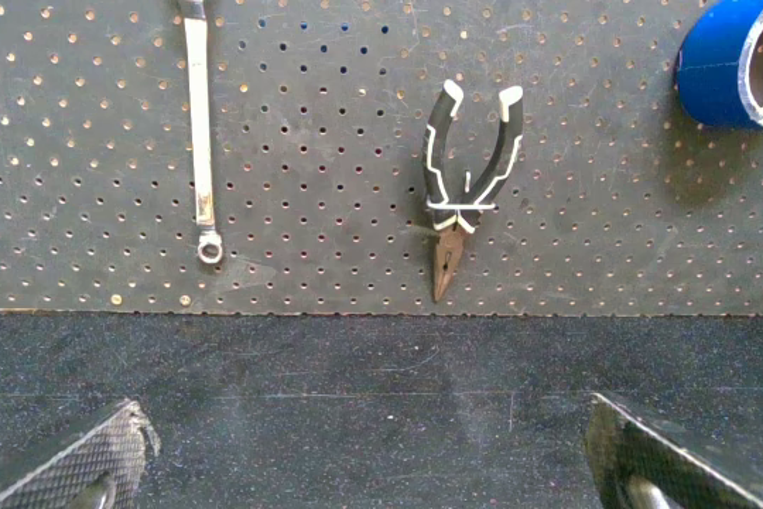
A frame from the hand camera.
(1) how much do we translate the arm in the plane perpendicular to the gripper's axis to target the wrench
Report lengths in inches.
Solution: left by 4.4, up by 2.4
(2) To aim at the blue tape roll, where should the TCP go, across and up or down (inches)?
Solution: right by 8.1, up by 2.6
(3) How far ahead of the fingertips is the blue tape roll, measured along the gripper's pointing direction (inches)? Number only.
Solution: 9.7
(4) Determine if the pegboard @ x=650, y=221 is positioned left of the end effector.
Solution: nope
(5) How far away along the pointing direction is the pegboard from the gripper fingertips (inches)? Number only.
Solution: 10.6
(6) how much further does the gripper need to advance to be level with the wrench
Report lengths in inches. Number only.
Solution: 9.0
